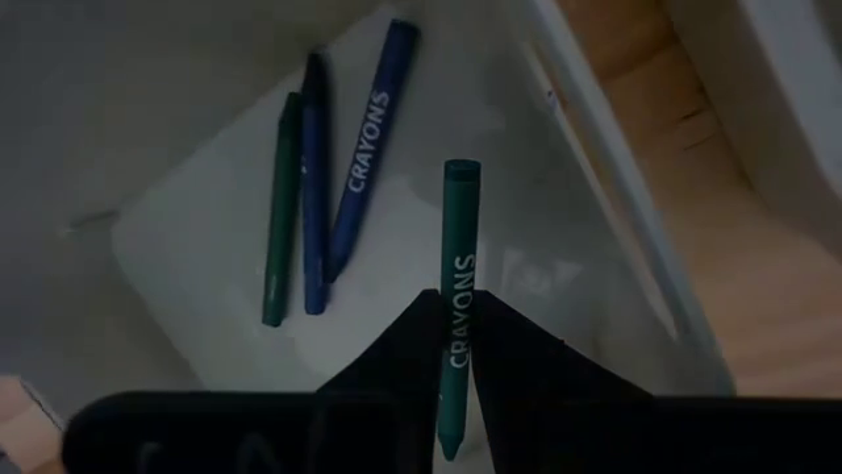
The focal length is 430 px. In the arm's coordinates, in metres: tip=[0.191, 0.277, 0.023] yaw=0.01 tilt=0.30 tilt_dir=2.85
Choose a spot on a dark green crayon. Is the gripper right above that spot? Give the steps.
Dark green crayon: pixel (458, 296)
Where the gripper would land: (484, 271)
Gap right in the image ≈ 0.001 m
Gap up in the image ≈ 0.010 m, ignoring height (the point only appears below the landing spot because of the viewpoint)
Image right, in the arm's axes = (cos(yaw), sin(yaw)) = (cos(0.01), sin(0.01)) = (1.000, 0.010)
Image up, in the arm's axes = (-sin(yaw), cos(yaw)) = (-0.010, 1.000)
Move = gap right × image right + gap up × image up = 0.001 × (1.000, 0.010) + 0.010 × (-0.010, 1.000) = (0.001, 0.010) m
Target = tip + move = (0.191, 0.277) + (0.001, 0.010) = (0.192, 0.287) m
Length of the move = √(0.001² + 0.010²) = 0.010 m
Lined up (within 0.02 m)? 0.010 < 0.02, so yes
